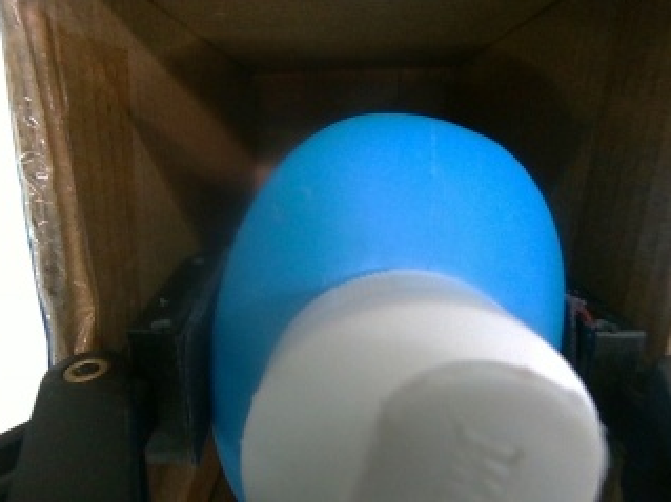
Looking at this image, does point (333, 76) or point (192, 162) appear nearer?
point (192, 162)

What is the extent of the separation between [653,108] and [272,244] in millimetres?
66

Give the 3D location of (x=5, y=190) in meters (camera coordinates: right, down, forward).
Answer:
(-0.185, -0.034, 0.245)

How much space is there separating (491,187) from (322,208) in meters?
0.028

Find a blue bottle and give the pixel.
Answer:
(394,232)

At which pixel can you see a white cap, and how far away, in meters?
(425, 408), 0.048 meters

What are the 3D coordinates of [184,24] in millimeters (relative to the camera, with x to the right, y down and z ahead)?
(-34, -51, 99)

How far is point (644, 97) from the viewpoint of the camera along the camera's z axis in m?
0.078

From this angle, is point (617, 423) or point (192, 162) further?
point (192, 162)

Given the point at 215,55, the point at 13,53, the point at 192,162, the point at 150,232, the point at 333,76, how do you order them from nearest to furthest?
the point at 13,53 < the point at 150,232 < the point at 192,162 < the point at 215,55 < the point at 333,76

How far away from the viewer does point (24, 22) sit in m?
0.059

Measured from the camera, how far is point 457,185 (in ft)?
0.244

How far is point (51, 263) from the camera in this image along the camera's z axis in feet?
0.228

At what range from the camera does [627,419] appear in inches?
2.70

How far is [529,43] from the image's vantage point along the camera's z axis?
11.3 centimetres

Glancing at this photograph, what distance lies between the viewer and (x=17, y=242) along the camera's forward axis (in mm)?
252

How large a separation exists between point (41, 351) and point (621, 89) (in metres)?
0.308

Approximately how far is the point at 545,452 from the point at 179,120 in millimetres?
89

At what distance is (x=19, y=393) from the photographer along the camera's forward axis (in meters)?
0.274
